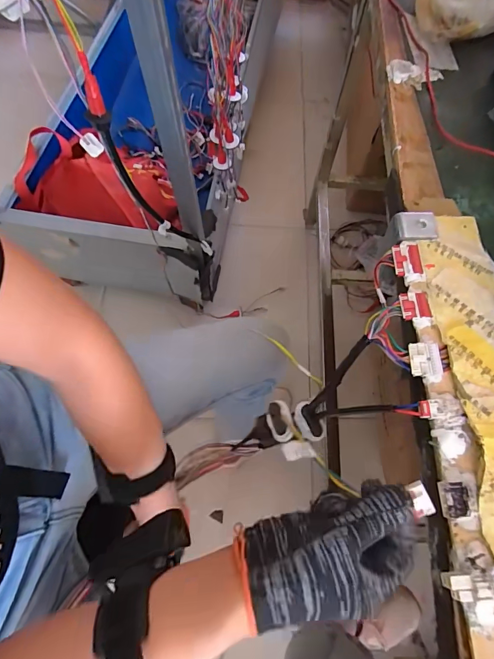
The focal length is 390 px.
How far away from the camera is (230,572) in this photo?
0.953 feet

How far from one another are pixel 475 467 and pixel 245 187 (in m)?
1.169

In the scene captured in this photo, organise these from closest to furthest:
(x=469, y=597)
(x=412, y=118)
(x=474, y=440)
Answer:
(x=469, y=597)
(x=474, y=440)
(x=412, y=118)

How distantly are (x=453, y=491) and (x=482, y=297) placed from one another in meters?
0.164

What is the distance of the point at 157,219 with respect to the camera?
0.653 m

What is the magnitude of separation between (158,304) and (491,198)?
91.5 centimetres

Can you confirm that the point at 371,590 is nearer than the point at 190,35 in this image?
Yes

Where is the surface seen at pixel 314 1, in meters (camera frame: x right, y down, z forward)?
(0.317, -1.551, 1.587)

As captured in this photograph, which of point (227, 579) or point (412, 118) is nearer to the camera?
point (227, 579)

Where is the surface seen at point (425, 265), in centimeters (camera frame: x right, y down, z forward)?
(17.0, -6.4, 34.1)

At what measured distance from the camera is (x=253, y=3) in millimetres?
1353

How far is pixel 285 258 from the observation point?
48.04 inches

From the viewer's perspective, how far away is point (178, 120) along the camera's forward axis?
48.5 centimetres

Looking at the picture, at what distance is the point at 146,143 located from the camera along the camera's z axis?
1.185m

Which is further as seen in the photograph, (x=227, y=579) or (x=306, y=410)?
(x=306, y=410)

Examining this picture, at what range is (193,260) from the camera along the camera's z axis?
88.5 centimetres

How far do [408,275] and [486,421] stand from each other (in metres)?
0.136

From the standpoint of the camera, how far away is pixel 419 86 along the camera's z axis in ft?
1.437

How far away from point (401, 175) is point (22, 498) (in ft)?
1.656

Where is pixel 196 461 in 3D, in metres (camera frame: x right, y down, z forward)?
(-0.058, 0.160, 0.532)

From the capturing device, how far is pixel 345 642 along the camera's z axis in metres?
0.550

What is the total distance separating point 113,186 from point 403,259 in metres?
0.862

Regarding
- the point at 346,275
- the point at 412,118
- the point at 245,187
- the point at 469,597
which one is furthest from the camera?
the point at 245,187
